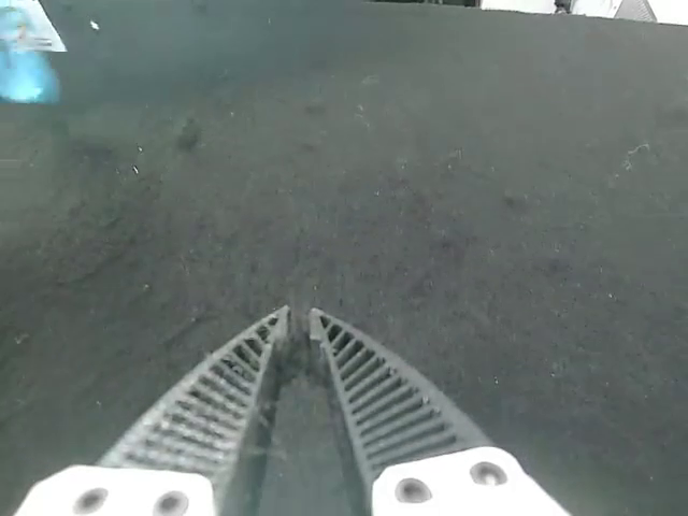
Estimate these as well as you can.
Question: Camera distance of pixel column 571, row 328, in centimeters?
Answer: Estimated at 22.0 centimeters.

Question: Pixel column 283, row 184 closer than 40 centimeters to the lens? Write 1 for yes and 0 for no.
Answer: 1

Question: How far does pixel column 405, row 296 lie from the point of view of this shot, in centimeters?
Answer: 23.2 centimeters.

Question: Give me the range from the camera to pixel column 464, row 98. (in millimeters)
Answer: Somewhere near 313 millimeters.

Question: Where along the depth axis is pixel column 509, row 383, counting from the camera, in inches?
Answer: Somewhere near 8.1 inches.

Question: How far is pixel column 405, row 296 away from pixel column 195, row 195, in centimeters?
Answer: roughly 13.1 centimeters

